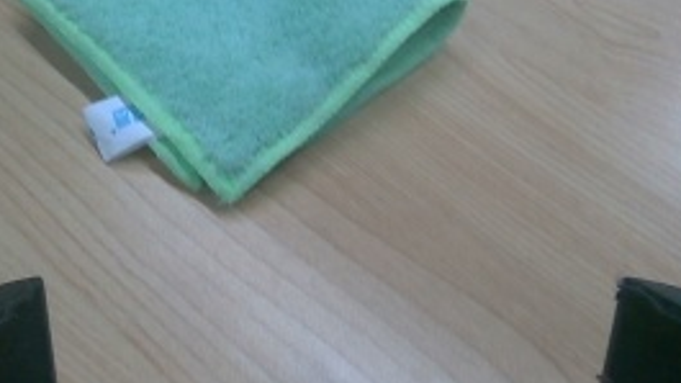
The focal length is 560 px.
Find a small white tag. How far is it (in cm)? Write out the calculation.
Pixel: (116, 124)
Edge pixels: (105, 101), (131, 151)
Size in pixels = √((131 - 105)² + (151 - 101)²) = 56 px
Real size ≈ 2.0 cm
Distance = focal length × real size / size in pixels = 560 × 2.0 / 56 = 20.0 cm
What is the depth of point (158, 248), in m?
0.180
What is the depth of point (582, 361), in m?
0.163
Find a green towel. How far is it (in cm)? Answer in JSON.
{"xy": [245, 44], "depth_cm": 19.6}
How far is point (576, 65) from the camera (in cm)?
21.8
